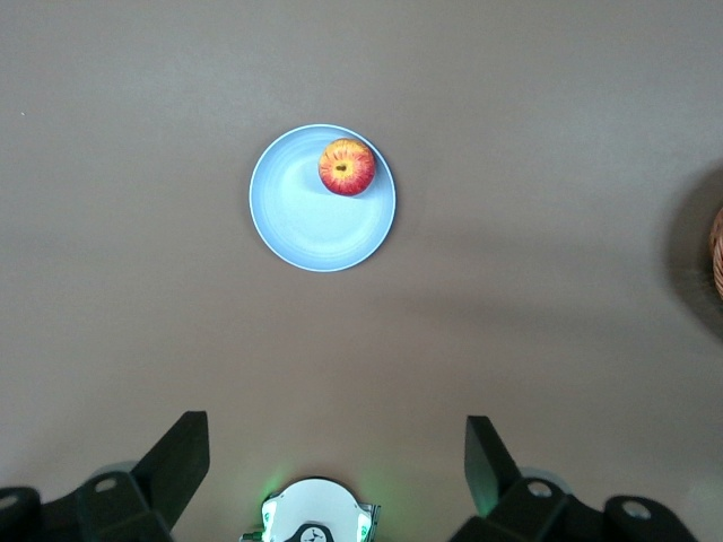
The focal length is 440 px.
Holding which one near the lens would still let the robot see more of the scene, the apple or the round pale blue plate near (320, 230)?

the apple

If someone claimed the round pale blue plate near (320, 230) is larger than the apple, would they be in error?

no

